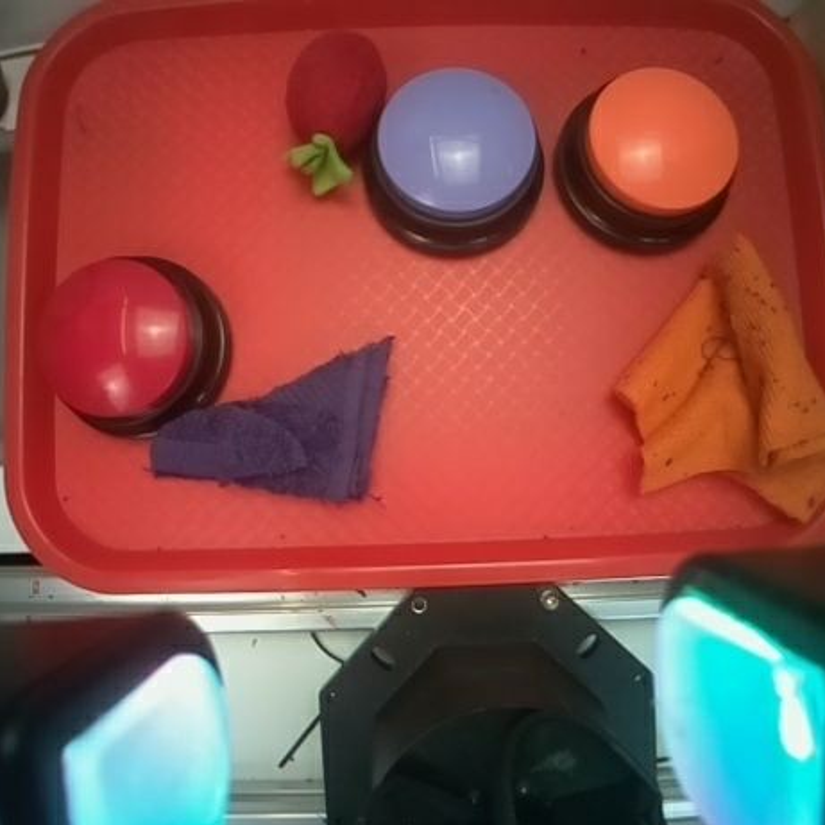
Question: How wide does the orange button at x=659, y=153 measure? I need it in cm. Just the number.
Answer: 7.0

